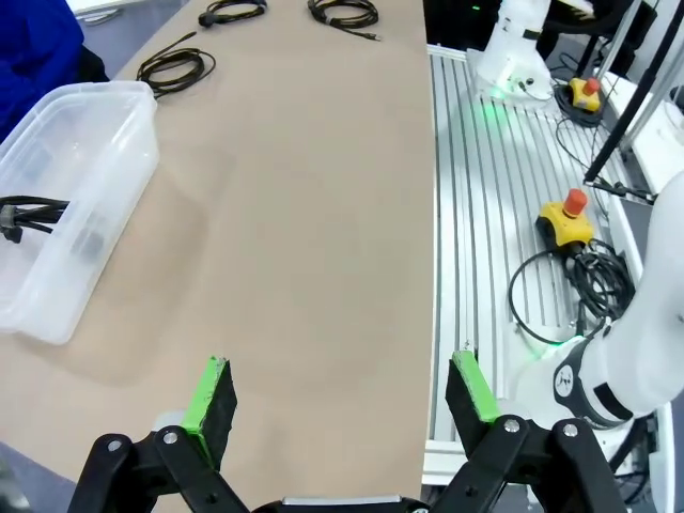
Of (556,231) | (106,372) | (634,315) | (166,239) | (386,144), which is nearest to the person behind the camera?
(634,315)

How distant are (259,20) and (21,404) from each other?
81.7cm

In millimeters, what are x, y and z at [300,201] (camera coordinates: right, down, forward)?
(-48, -75, 464)

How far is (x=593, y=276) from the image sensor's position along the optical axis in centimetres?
58.7

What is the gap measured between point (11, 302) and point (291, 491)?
0.30 metres

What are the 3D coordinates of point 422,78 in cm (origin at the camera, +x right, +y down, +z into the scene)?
(14.5, -32.6, 61.9)

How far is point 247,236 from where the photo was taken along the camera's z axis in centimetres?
43.4

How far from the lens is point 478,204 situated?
0.67m

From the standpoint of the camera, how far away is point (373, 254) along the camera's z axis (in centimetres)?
43.2

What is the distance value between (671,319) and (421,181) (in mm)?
345

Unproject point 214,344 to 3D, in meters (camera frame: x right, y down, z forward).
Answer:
(-0.126, 0.081, 0.369)

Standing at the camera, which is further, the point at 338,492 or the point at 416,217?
the point at 416,217

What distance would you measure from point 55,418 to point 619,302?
853mm

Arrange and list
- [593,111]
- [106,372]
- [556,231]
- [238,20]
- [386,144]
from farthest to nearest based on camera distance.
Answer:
[593,111] → [238,20] → [556,231] → [386,144] → [106,372]

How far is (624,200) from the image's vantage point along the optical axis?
63.5cm

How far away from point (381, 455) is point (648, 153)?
1.02 metres

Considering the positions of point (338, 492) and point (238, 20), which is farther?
point (238, 20)

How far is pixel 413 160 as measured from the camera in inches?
20.08

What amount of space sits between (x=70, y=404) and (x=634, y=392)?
1.879 feet

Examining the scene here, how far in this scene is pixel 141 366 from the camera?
35.0 cm

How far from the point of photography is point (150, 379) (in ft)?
1.13

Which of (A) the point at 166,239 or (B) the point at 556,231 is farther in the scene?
(B) the point at 556,231

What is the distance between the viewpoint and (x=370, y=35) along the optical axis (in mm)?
682
